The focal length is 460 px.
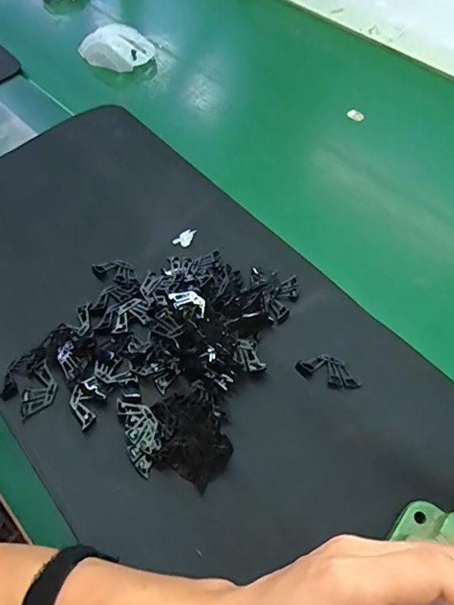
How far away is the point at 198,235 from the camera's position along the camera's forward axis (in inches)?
18.81

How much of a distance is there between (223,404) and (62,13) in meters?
0.739

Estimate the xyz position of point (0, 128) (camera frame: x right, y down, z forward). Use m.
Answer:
(-0.289, -0.221, 0.583)

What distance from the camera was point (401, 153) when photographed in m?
0.854

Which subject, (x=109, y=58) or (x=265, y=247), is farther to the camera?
(x=109, y=58)

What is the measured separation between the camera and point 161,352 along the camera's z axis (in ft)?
1.312

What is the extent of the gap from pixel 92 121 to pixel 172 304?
30.5 centimetres

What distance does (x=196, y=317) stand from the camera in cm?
40.4

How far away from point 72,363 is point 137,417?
78 mm

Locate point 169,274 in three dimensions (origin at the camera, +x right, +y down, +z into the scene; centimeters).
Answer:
(-5.6, -2.8, 44.8)

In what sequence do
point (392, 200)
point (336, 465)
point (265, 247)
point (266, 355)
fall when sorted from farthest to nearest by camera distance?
point (392, 200), point (265, 247), point (266, 355), point (336, 465)

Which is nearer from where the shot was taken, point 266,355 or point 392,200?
point 266,355

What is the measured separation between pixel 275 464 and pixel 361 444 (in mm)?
70

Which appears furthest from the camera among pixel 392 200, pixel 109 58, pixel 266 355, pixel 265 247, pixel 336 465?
pixel 392 200

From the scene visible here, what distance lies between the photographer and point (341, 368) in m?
0.393

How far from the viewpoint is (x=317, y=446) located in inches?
14.57

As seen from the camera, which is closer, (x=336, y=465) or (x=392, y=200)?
(x=336, y=465)

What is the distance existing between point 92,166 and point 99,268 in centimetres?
16.2

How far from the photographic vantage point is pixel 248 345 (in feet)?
1.297

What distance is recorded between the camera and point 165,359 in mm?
398

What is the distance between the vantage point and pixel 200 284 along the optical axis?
434 mm

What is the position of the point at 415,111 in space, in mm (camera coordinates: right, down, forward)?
(323, -327, 785)

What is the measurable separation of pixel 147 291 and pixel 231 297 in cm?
8.0
